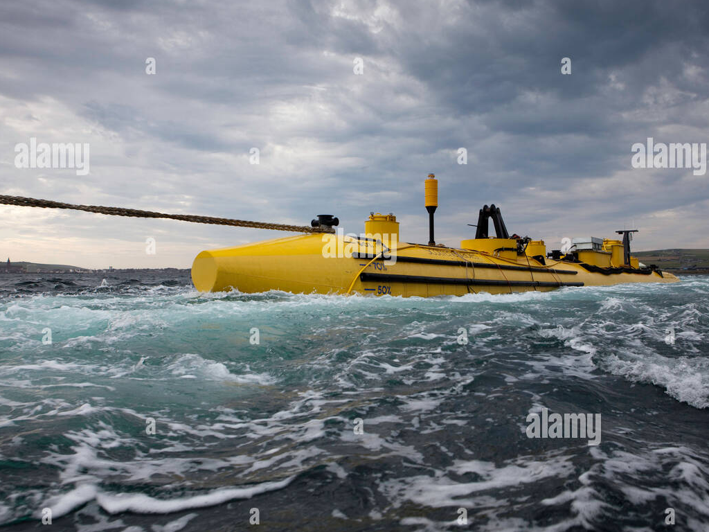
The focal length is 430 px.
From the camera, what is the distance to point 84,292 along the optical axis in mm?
21018

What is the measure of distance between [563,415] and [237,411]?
327cm

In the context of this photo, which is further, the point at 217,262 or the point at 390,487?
the point at 217,262

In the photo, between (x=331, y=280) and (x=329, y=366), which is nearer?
(x=329, y=366)

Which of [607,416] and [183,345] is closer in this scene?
[607,416]

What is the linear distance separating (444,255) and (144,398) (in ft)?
54.0

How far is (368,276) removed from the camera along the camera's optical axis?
1536 centimetres

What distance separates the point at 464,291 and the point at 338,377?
14.5 metres

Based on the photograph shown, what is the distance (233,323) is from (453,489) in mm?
7357

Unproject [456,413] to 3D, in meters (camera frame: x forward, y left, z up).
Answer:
(4.15, -1.01, -1.47)

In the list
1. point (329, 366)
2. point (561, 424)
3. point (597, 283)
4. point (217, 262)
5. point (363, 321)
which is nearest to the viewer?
point (561, 424)

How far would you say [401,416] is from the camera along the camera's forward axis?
13.5 feet

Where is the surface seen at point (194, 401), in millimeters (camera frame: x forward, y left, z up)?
(4663, 1757, -1498)

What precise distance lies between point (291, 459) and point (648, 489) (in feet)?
7.81

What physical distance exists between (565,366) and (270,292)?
31.8 feet

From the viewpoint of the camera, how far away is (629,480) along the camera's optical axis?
2659mm

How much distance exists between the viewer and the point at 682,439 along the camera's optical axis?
11.1 ft

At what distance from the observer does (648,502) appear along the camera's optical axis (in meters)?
2.41

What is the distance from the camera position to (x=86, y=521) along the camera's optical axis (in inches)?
92.6

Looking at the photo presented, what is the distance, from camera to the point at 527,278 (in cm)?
2361

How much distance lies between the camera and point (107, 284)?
34175 millimetres

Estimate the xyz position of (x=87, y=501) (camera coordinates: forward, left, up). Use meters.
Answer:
(2.57, 1.63, -1.44)

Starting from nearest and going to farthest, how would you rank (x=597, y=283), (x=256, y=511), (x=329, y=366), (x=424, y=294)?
(x=256, y=511)
(x=329, y=366)
(x=424, y=294)
(x=597, y=283)
